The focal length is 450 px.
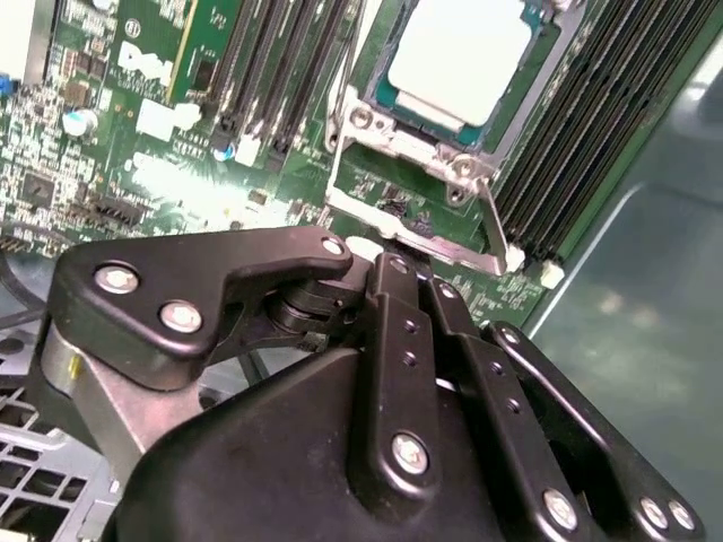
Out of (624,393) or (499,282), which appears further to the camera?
(499,282)

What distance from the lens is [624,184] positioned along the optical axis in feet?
0.627

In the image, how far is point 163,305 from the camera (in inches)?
2.77

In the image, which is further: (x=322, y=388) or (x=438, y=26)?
(x=438, y=26)

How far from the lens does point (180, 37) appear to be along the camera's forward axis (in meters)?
0.161

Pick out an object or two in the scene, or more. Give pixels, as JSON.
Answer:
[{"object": "wire locking lever", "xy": [496, 220]}]

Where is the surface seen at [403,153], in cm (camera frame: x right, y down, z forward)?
(1.8, -4.6, 17.8)

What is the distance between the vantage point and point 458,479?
7.1 cm

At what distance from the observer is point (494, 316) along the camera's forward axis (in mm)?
217

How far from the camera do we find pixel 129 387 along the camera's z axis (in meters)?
0.068

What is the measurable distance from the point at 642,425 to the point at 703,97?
0.128 m

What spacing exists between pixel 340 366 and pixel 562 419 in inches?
2.15

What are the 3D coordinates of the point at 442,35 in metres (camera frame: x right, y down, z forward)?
(0.029, -0.083, 0.159)

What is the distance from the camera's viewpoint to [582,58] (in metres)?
0.171

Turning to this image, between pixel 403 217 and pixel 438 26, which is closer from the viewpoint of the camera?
pixel 438 26

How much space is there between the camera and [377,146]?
0.177 metres

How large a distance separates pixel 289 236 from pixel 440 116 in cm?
9.4

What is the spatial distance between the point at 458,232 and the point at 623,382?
3.37 inches
